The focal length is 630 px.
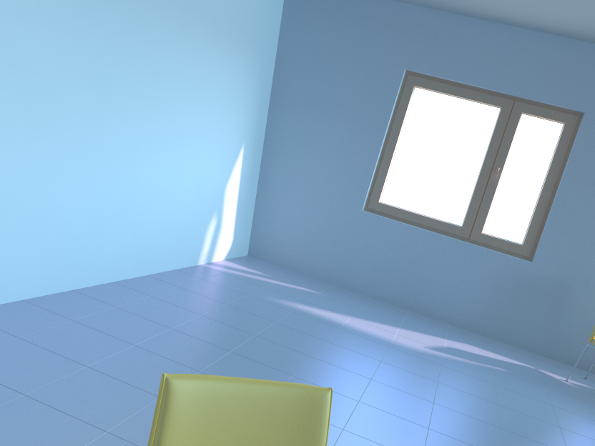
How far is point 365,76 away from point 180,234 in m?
2.21

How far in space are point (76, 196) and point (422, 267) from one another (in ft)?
10.4

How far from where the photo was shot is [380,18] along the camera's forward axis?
5.50 metres

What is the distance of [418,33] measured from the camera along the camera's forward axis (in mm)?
5418

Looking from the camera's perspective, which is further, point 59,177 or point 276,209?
point 276,209

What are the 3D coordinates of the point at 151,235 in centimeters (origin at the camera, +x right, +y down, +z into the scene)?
(-96, 8, 417)

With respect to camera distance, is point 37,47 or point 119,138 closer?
point 37,47

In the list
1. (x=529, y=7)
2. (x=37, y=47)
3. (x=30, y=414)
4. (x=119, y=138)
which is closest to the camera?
(x=30, y=414)

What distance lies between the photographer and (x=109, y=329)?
3115 millimetres

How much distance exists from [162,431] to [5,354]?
1760mm

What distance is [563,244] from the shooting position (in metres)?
5.19

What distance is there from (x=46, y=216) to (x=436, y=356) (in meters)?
2.68

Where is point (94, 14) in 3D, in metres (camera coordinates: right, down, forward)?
(-0.99, -1.02, 3.11)

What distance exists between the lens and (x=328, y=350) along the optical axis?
3.78m

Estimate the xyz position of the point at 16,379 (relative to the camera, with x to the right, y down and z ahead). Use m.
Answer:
(-1.06, 0.59, 2.35)

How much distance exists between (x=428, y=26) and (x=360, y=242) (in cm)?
192

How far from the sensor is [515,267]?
5.29 metres

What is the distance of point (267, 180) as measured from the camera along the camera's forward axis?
584 centimetres

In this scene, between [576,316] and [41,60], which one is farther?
[576,316]

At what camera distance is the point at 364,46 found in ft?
18.2

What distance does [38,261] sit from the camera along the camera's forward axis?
320 centimetres

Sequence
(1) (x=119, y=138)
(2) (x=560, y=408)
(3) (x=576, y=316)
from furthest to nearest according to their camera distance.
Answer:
(3) (x=576, y=316), (2) (x=560, y=408), (1) (x=119, y=138)

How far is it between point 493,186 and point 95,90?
3.44 meters
